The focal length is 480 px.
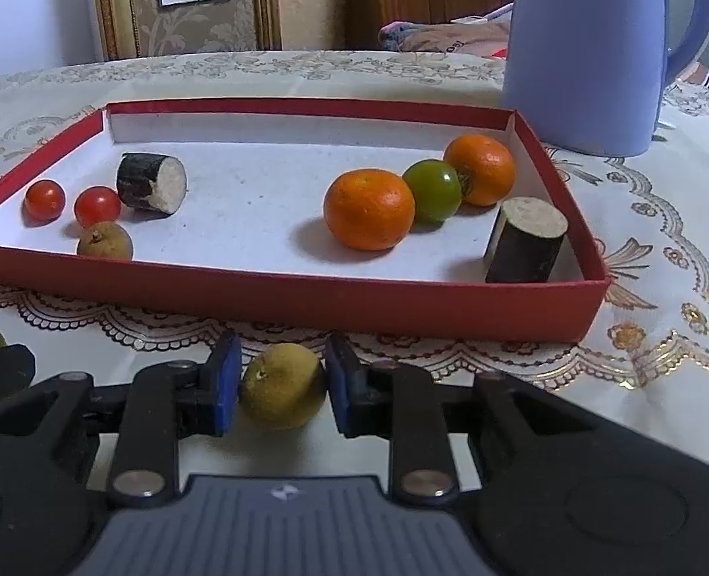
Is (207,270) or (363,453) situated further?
(207,270)

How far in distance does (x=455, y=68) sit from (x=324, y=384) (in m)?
0.516

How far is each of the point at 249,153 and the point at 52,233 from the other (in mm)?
149

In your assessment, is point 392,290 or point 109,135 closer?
point 392,290

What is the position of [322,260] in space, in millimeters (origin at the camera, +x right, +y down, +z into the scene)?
(-16, -14, 241)

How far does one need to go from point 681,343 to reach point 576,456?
0.587 feet

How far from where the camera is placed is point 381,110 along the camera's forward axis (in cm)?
33.0

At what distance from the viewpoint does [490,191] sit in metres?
0.265

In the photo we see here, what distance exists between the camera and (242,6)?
3.117 ft

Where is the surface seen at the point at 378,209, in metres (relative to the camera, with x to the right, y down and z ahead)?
(0.012, -0.036, 0.228)

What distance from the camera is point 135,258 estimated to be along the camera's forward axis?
0.788 ft

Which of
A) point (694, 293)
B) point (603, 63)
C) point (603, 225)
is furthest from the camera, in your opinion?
point (603, 63)

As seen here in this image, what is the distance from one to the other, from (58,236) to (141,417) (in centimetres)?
23.1

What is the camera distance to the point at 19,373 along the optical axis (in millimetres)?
154

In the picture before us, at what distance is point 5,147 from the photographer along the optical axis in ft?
1.215

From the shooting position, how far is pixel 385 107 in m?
0.329

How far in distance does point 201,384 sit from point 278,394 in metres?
0.031

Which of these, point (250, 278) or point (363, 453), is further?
point (250, 278)

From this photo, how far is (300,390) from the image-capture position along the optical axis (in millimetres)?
131

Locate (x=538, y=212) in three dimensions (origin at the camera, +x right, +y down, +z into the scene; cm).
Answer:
(8.6, -3.2, 21.6)

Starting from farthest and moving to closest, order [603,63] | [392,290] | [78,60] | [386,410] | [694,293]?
[78,60], [603,63], [694,293], [392,290], [386,410]

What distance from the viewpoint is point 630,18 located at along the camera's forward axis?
0.979 ft

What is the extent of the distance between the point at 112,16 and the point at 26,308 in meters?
0.840
